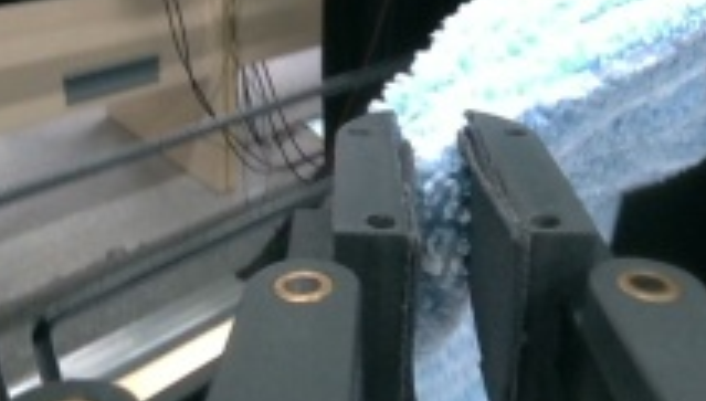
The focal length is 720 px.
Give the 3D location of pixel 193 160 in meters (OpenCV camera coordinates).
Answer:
(-0.411, -0.105, 1.864)

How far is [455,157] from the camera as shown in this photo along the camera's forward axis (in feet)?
0.322

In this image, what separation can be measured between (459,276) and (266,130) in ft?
6.198

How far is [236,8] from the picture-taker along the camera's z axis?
5.189 feet

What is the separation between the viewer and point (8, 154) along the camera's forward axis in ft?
6.275

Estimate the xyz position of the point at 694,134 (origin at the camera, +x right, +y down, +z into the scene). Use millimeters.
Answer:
(84, -16, 176)

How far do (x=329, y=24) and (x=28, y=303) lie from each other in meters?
0.817

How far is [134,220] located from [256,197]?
297 millimetres

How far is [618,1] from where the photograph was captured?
15.3 cm

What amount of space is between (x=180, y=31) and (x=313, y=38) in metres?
0.381

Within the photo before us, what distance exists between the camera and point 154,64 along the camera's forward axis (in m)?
1.531

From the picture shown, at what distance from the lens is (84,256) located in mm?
1575

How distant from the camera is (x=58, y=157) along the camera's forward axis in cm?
192.1

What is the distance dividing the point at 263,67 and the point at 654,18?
1.650 metres

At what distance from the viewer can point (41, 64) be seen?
135.9 centimetres

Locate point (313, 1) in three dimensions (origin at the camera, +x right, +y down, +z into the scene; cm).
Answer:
(-9.7, -48.9, 173.1)

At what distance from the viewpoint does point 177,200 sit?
70.25 inches
